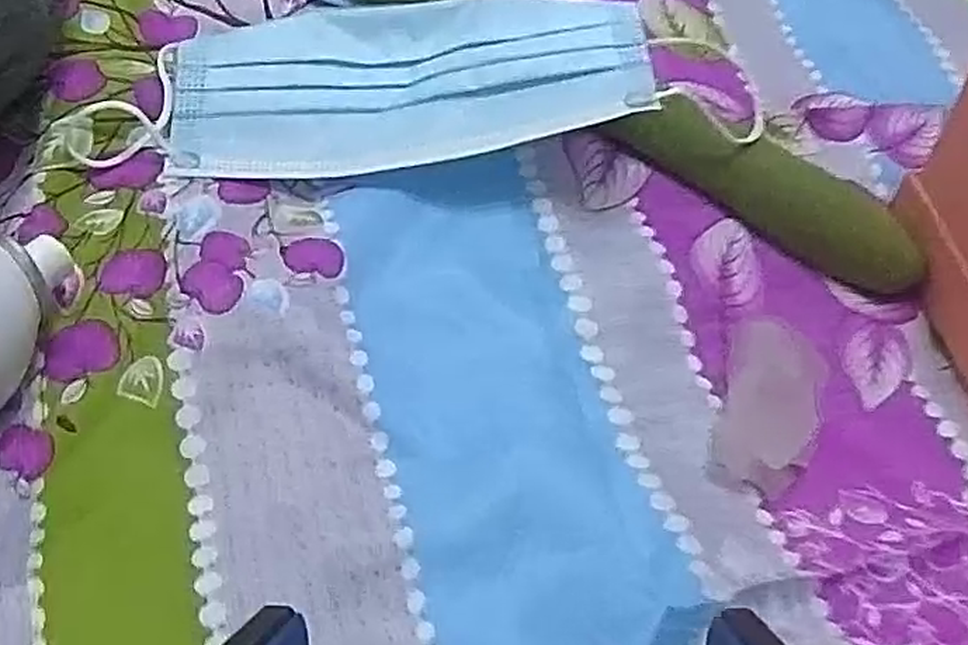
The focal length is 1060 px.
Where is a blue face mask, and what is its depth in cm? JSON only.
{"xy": [358, 90], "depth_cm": 38.2}
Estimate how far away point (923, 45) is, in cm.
49.8
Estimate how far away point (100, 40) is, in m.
0.391
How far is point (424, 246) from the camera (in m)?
0.364
